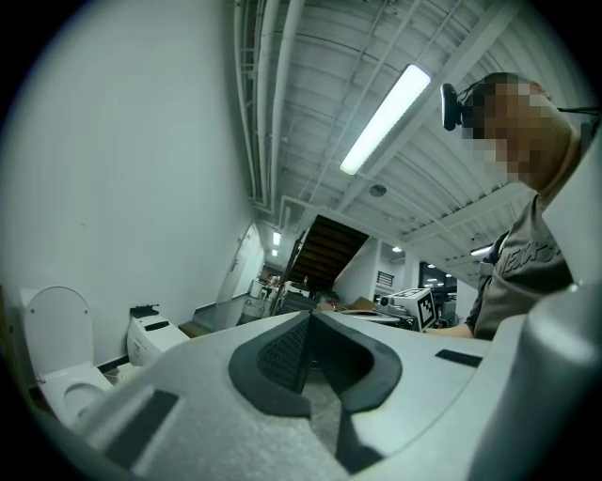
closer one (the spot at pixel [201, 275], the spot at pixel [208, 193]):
the spot at pixel [208, 193]
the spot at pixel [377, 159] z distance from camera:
135 centimetres
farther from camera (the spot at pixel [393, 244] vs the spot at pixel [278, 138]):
the spot at pixel [393, 244]
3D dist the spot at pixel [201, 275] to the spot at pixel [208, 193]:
114 centimetres
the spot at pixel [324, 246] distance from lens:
329 centimetres
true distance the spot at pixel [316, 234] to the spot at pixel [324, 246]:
37 centimetres
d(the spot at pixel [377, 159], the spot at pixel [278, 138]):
110 centimetres
